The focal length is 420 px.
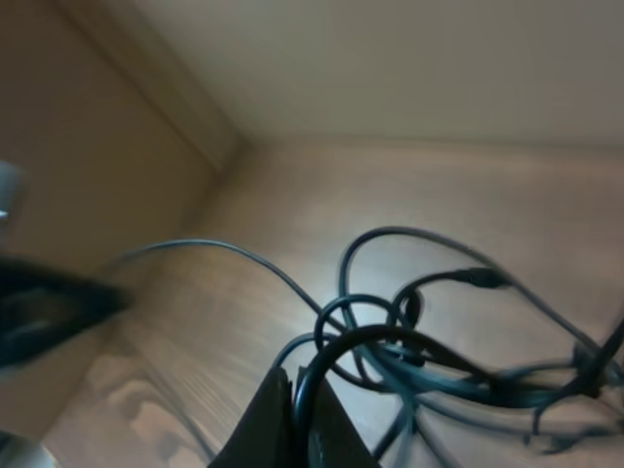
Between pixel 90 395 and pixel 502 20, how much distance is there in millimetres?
927

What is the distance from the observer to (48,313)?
9.74 inches

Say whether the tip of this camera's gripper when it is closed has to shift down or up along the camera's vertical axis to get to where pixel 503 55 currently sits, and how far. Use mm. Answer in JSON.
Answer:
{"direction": "up", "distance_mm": 256}

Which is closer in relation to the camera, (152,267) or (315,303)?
(315,303)

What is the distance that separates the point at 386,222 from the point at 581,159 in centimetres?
28.0

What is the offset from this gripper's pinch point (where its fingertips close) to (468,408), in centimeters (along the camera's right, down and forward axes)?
(18.3, 16.6, 39.3)

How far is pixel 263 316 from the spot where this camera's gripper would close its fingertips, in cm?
62.4

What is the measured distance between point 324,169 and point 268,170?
14.7 cm

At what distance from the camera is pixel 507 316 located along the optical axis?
0.520 metres

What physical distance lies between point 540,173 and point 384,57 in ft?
0.906

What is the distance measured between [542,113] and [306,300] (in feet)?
1.411

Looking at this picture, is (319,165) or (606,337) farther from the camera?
(319,165)

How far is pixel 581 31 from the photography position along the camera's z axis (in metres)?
0.458

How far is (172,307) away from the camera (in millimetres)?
830

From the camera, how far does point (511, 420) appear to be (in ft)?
1.514

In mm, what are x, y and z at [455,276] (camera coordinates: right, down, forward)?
(195, 57, 579)

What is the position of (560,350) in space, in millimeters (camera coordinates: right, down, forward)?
(276, 129, 474)

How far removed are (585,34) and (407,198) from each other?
1.025 feet

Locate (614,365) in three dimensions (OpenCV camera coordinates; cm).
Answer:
(31.3, 13.7, 44.4)

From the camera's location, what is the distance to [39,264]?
2.505 ft

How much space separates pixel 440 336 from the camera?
0.547m

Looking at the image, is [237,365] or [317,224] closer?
[237,365]

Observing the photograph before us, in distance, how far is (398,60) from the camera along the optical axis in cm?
61.0

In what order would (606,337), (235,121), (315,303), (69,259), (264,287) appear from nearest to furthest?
(606,337) → (315,303) → (264,287) → (69,259) → (235,121)

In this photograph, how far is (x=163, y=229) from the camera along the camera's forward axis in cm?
93.4

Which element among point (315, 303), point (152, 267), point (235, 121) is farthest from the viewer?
point (235, 121)

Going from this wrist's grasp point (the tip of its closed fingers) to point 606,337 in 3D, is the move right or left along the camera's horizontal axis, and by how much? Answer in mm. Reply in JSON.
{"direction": "right", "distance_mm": 320}
